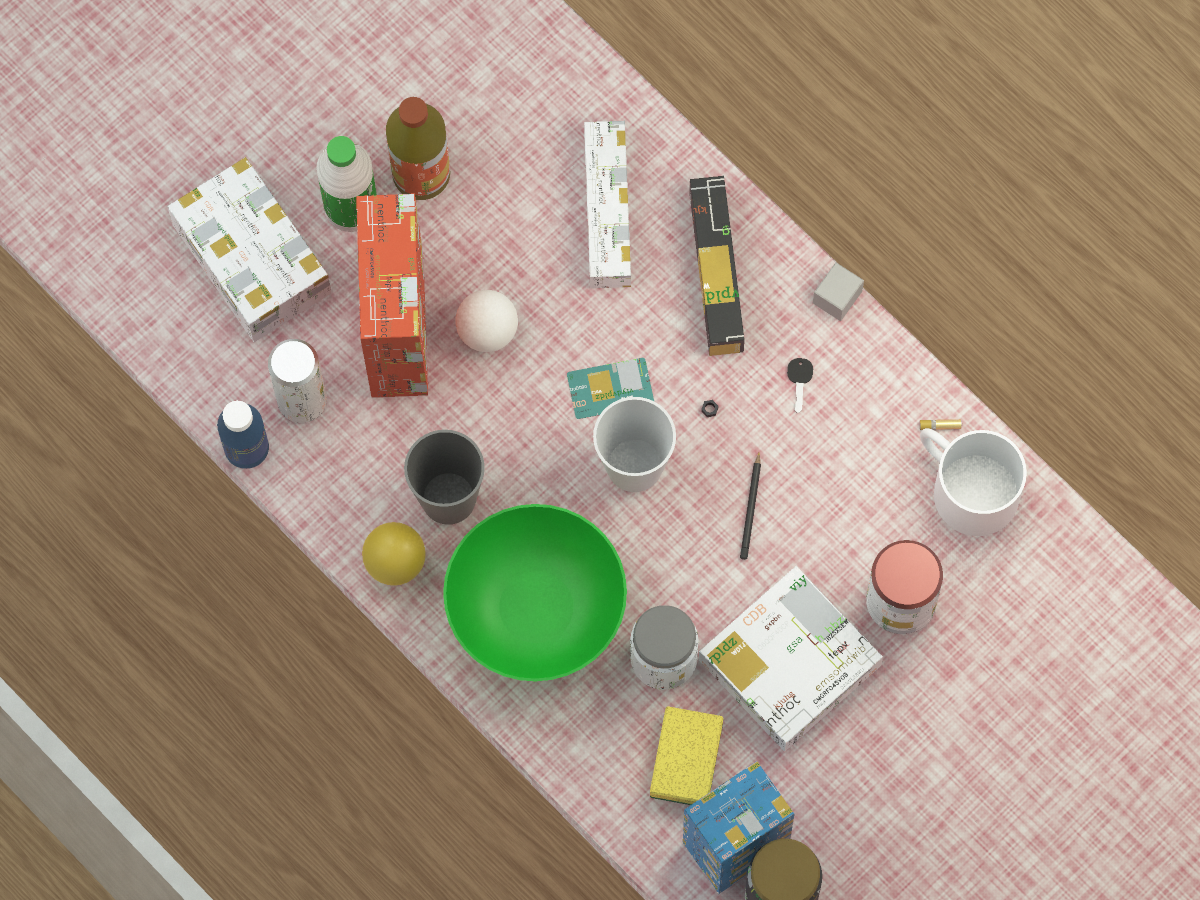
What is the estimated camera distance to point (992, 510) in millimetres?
4578

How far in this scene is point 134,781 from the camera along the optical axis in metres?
5.368

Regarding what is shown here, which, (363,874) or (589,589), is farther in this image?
(363,874)

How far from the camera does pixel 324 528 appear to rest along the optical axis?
4.667 m

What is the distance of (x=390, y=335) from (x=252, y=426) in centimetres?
19.3

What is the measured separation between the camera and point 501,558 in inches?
182.70

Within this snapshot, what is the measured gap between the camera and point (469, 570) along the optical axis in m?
4.621

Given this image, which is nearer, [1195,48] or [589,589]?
[589,589]

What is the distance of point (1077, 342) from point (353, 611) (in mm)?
968

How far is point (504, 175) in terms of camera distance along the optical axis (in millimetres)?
4781

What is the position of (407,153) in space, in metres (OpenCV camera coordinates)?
(-0.203, -0.313, 4.647)

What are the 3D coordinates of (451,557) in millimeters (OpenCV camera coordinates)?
(-155, 112, 4589)

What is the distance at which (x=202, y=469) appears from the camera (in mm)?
5483

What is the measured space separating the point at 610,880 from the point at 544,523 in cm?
83.3

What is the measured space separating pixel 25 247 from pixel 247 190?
0.839 feet

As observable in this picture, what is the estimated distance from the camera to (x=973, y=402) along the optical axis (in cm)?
470.2
